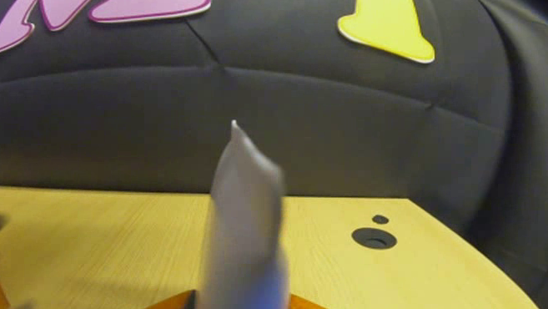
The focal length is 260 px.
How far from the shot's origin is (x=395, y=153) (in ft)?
1.338

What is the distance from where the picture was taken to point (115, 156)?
0.337 m

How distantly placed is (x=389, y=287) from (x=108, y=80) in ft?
1.469

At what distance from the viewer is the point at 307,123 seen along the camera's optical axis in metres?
0.362

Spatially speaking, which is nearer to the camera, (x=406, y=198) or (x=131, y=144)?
(x=131, y=144)

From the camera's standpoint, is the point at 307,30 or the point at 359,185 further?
the point at 359,185

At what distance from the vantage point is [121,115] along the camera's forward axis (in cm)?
30.9

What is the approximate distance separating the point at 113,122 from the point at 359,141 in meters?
0.375

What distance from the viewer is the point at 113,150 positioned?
0.331 m

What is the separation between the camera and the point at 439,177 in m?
0.453

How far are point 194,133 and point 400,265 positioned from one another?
0.333m

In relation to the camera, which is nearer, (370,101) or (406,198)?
(370,101)

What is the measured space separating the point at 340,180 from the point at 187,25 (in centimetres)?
35.9

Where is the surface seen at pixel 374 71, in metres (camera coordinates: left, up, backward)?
(-0.153, 0.152, -0.336)

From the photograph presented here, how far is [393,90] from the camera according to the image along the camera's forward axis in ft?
1.164

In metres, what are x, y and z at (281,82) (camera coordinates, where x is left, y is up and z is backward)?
(-0.013, 0.113, -0.329)

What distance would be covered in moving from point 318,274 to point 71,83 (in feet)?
1.406

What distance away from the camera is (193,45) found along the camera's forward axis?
28.3 cm

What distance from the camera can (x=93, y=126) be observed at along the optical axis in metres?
0.305

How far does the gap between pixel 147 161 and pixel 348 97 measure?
31.9 centimetres

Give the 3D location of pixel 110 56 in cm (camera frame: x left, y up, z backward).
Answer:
(20.3, 16.9, -25.6)
